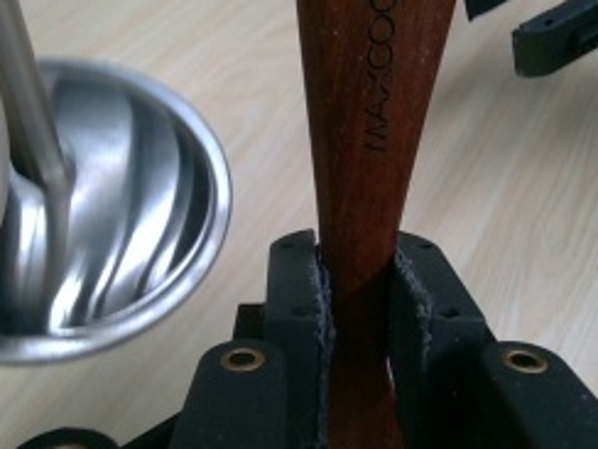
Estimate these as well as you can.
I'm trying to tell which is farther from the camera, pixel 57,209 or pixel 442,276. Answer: pixel 57,209
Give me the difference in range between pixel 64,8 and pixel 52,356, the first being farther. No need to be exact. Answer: ~0.10m
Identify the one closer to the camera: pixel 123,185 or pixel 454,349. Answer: pixel 454,349
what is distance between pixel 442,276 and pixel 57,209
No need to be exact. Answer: ~0.17m
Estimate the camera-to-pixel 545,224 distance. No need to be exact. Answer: ~0.26m
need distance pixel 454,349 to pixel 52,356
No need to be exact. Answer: ~0.16m
